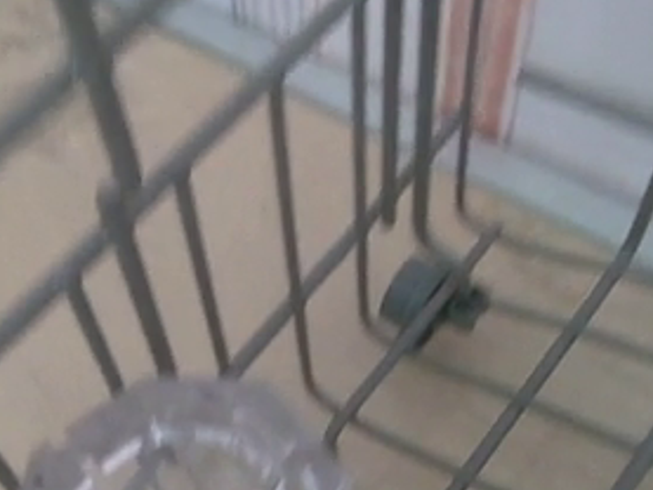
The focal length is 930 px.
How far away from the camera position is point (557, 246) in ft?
1.202

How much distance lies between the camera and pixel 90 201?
1.283 feet

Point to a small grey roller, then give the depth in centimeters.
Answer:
[420,298], 31.6 centimeters

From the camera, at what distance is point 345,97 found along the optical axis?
1.427ft

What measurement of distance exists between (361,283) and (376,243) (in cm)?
7.2

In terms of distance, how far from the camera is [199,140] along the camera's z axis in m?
0.179

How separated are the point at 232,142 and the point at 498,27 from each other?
11.9cm

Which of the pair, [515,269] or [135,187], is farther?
[515,269]

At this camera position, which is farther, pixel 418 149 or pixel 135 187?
pixel 418 149

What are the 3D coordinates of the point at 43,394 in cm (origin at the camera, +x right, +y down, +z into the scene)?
(-10.4, 5.5, 33.1)

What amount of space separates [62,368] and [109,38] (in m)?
0.230

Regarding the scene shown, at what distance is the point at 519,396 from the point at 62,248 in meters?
0.190

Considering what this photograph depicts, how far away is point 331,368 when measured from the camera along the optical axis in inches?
13.15

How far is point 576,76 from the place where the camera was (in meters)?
0.379

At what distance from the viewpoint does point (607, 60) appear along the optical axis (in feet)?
1.201

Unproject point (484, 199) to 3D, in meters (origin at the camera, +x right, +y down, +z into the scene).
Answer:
(0.061, -0.018, 0.383)

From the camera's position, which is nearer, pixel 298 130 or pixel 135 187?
pixel 135 187

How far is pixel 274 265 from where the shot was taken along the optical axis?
366mm
